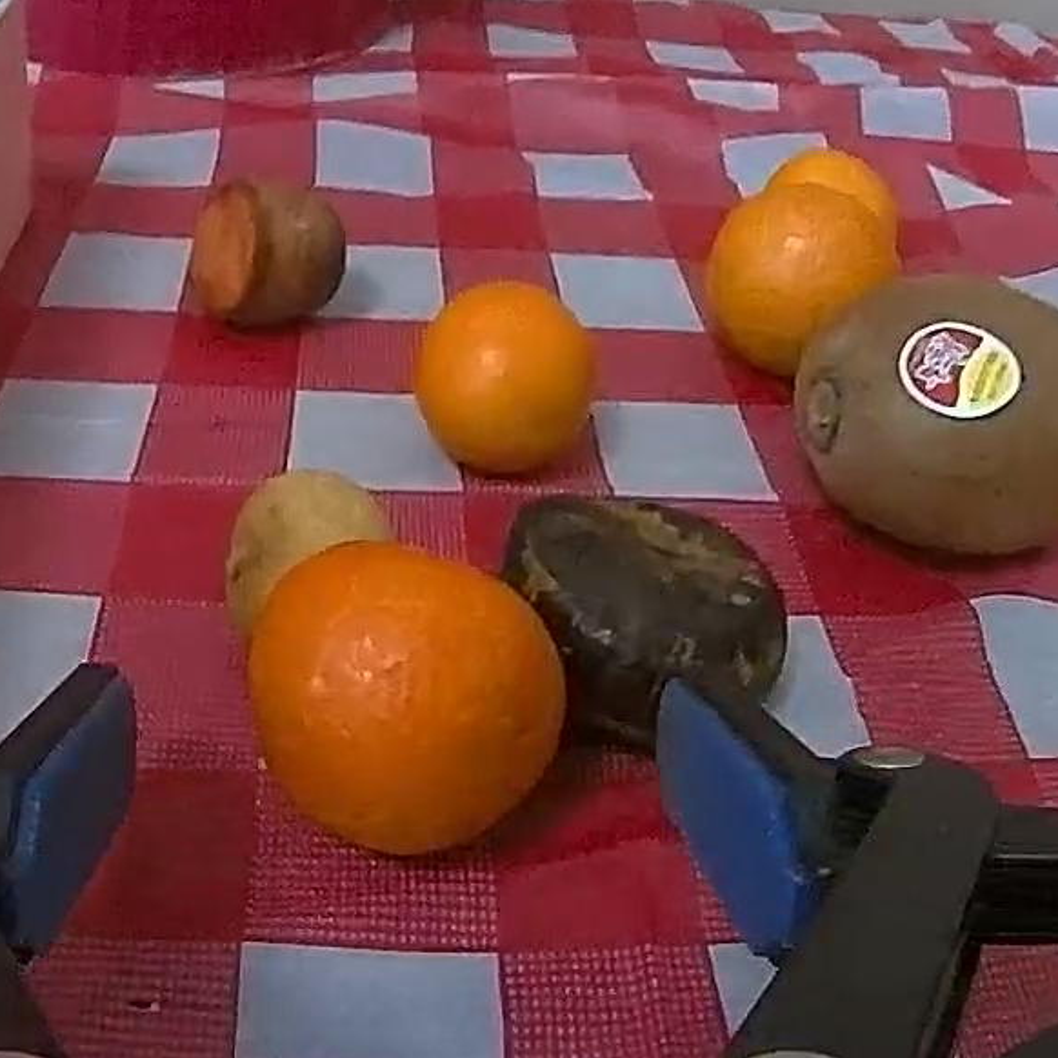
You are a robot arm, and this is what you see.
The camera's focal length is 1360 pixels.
### If y increases upward from the bottom of the image, is the y of the cut brown fruit at (269, 249) minus the y of the large orange at (402, 693) positive or negative?
A: positive
B: negative
A

### With a dark bar growing down from the image's top, would the cut brown fruit at (269, 249) stay uncovered longer than the large orange at (402, 693)?
A: no
B: yes
A

### Turn this picture through a half turn: is the stickered kiwi then on the right or left of it?
A: right
B: left
B

### Turn the image a quarter turn anticlockwise: which of the dark brown fruit at (653, 609) or the stickered kiwi is then nearer the right-hand edge?
A: the stickered kiwi
B: the dark brown fruit
B

### In the camera image, which way does the gripper travel when it goes straight from the cut brown fruit at (269, 249) over to the dark brown fruit at (653, 609): right or left?
A: right
B: left
A

### Would a camera move just long enough to touch the large orange at (402, 693) be too short to touch the cut brown fruit at (269, 249)?
A: no
B: yes
B

